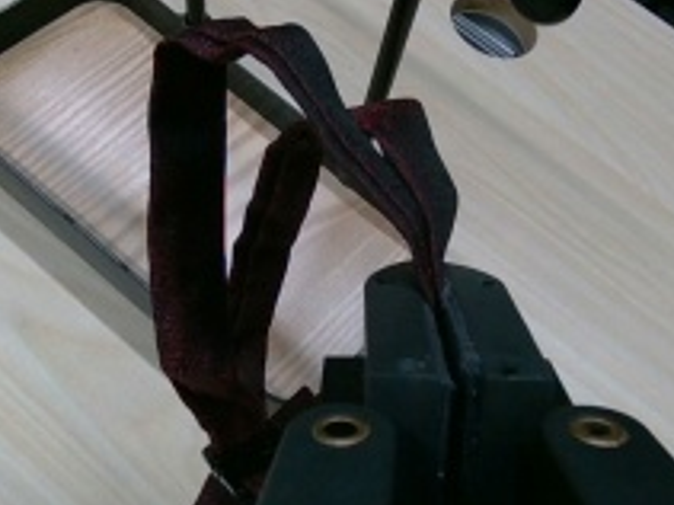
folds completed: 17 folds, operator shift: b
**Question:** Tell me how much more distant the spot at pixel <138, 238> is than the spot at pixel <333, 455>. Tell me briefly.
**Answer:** Roughly 20.7 cm.

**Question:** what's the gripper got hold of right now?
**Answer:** a dark red fabric strap

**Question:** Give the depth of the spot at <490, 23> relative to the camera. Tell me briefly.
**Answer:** About 37.8 cm.

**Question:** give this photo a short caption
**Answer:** gripper pinching a dark fabric strap

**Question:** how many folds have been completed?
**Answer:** 17 folds have been completed.

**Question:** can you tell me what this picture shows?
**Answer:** a dark gripper pinches a looped, dark reddish strip of fabric above a pale wood-grain surface, with a dark-framed rectangular shape behind it.

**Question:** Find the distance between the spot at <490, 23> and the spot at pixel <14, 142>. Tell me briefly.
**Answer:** About 24.6 cm, straight-line.

